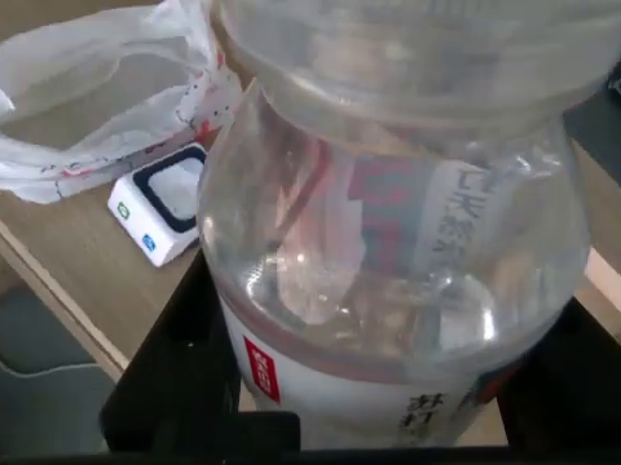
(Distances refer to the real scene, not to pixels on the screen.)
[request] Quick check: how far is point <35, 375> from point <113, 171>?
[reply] 0.695 metres
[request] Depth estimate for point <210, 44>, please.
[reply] 0.527 metres
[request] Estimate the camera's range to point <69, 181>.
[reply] 0.441 metres
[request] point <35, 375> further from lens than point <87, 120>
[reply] yep
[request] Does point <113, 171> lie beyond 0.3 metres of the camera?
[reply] yep
